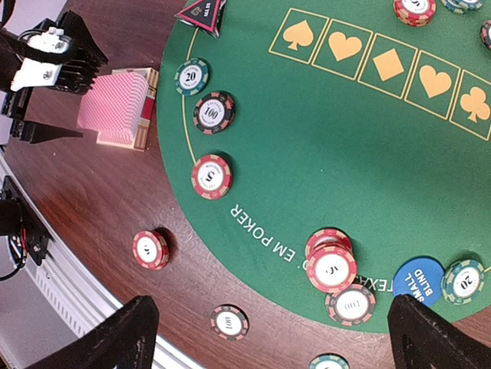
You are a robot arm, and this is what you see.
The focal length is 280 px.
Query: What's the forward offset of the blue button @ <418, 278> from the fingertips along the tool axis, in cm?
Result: approx. 8.8 centimeters
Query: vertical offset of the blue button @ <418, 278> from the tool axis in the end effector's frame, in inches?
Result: 3.3 inches down
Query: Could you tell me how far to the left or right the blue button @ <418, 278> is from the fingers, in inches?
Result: 4.9 inches right
